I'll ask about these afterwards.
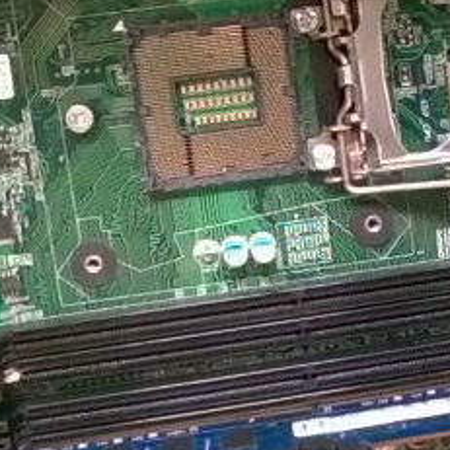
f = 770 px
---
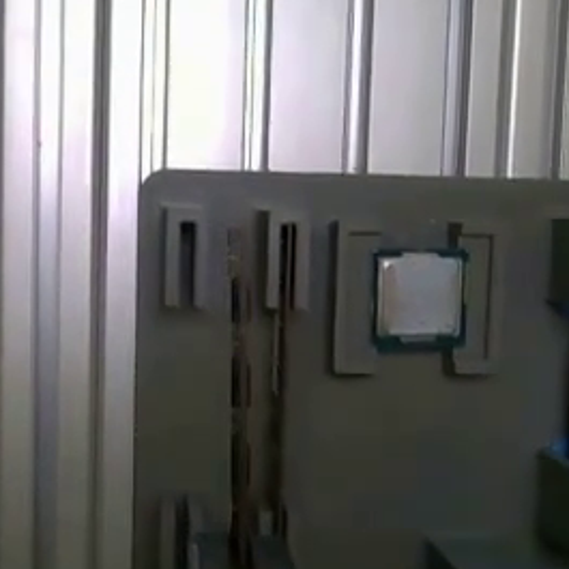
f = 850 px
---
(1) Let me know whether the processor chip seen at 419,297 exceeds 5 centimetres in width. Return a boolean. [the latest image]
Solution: False
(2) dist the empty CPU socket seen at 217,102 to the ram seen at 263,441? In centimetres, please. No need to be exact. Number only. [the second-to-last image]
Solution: 9
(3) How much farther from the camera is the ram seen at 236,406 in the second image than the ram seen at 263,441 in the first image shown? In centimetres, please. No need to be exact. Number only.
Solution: 13
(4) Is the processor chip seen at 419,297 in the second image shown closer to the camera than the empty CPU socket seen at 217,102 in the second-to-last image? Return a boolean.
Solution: False
